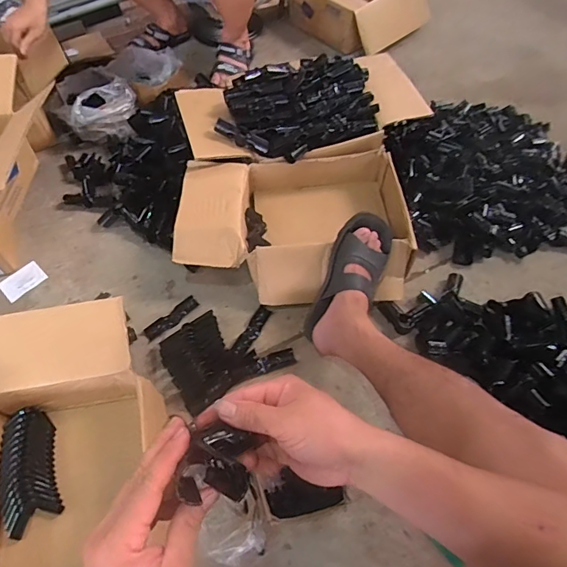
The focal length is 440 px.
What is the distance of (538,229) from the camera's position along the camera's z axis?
3.423 ft

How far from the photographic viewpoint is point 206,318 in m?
0.907

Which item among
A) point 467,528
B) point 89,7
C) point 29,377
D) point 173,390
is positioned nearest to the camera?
point 467,528

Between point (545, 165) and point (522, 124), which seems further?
point (522, 124)

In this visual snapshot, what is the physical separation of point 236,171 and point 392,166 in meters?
0.343

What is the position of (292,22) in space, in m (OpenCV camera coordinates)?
(0.025, -0.915, 1.544)

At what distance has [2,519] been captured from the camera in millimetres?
707

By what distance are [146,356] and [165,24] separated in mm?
1146

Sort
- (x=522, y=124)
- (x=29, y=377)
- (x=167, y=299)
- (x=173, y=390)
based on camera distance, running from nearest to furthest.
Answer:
(x=29, y=377) → (x=173, y=390) → (x=167, y=299) → (x=522, y=124)

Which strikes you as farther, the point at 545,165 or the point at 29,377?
the point at 545,165

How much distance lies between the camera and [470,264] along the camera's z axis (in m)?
1.011

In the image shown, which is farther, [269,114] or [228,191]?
[269,114]

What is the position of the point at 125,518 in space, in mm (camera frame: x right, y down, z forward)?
(-112, 166, 304)

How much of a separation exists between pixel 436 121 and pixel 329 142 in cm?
32.1

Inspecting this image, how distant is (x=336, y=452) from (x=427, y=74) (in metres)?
1.512

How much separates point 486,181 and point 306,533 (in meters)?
0.843

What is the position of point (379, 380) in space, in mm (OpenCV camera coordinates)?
(147, 152, 709)

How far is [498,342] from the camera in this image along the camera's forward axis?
0.838 metres

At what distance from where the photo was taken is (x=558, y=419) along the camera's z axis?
2.443 feet

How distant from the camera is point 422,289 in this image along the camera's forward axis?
0.985 metres

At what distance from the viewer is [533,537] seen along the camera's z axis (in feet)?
1.225

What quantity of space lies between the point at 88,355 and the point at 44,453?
19.7cm

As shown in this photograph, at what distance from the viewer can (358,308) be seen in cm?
81.4
